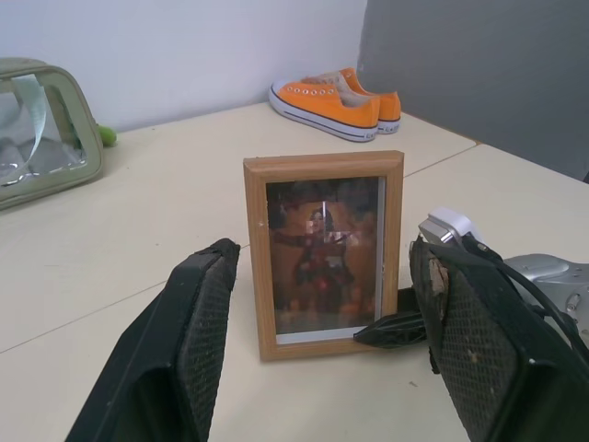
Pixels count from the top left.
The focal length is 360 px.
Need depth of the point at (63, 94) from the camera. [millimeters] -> 447mm
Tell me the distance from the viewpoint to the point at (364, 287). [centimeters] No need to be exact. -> 27cm
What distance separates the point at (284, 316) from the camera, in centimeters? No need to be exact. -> 27cm
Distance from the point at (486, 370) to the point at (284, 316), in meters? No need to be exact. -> 0.22m
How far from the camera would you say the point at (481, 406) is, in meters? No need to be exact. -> 0.07m
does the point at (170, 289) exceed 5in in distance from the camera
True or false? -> false
